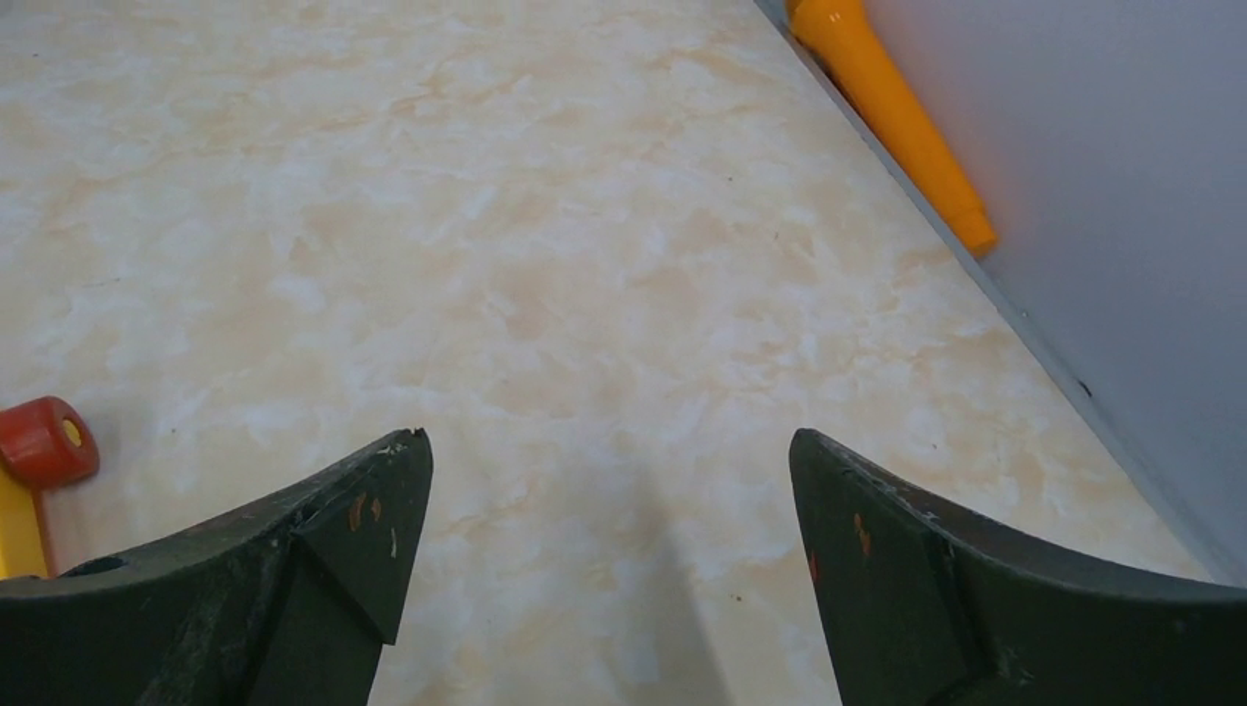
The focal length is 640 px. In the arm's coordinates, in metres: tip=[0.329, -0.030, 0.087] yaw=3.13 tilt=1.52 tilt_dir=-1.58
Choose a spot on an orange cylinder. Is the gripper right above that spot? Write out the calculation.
Orange cylinder: pixel (872, 87)
Going straight down, the gripper lands at: (591, 557)
Gap right in the picture ≈ 0.166 m
Gap up in the picture ≈ 0.304 m
Picture right, in the arm's axes = (cos(yaw), sin(yaw)) = (cos(3.13), sin(3.13)) = (-1.000, 0.012)
Picture up, in the arm's axes = (-sin(yaw), cos(yaw)) = (-0.012, -1.000)
Move = gap right * picture right + gap up * picture up = 0.166 * (-1.000, 0.012) + 0.304 * (-0.012, -1.000) = (-0.170, -0.302) m
New position = tip + move = (0.329, -0.030) + (-0.170, -0.302) = (0.159, -0.332) m
Distance to move = sqrt((-0.170)^2 + (-0.302)^2) = 0.347 m
Lined up (within 0.02 m)? 0.347 >= 0.02, so no
